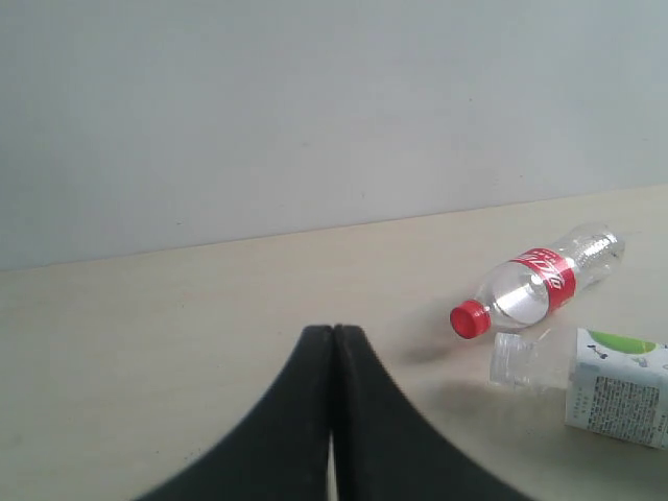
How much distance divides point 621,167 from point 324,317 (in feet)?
1.849

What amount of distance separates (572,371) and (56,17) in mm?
583

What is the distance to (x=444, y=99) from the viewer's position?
0.677m

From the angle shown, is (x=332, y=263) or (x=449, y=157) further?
(x=449, y=157)

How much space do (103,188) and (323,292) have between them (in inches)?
11.91

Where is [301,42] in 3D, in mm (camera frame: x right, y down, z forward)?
(-36, -216, 603)

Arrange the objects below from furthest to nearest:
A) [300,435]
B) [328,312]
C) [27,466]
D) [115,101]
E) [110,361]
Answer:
[115,101] → [328,312] → [110,361] → [27,466] → [300,435]

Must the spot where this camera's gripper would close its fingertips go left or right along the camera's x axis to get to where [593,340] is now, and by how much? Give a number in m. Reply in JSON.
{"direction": "right", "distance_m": 0.184}

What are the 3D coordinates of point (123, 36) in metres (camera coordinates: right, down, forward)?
(-0.225, -0.207, 0.560)

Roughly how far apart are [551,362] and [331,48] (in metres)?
0.415

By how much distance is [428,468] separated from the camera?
0.065 m

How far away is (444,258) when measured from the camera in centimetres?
63.1

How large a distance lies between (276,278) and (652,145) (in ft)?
2.020

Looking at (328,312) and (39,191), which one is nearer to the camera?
(328,312)

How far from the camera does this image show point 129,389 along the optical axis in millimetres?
438

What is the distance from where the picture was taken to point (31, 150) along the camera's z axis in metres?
0.596

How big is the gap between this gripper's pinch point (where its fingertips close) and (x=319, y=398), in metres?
0.035

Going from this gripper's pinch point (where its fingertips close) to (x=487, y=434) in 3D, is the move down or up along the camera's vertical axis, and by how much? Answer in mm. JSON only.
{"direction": "down", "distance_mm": 118}

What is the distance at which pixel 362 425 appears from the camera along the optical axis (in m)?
0.076

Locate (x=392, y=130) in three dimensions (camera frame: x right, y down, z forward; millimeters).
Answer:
(81, -128, 681)

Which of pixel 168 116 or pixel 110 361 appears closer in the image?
pixel 110 361

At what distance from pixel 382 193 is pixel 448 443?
0.655m

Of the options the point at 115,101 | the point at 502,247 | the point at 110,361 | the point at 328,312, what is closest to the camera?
the point at 110,361

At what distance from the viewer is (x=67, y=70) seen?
0.565 meters

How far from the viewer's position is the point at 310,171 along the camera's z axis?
0.681 meters

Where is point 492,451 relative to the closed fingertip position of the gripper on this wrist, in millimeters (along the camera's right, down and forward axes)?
(110, 124, 242)

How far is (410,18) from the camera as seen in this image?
0.618 m
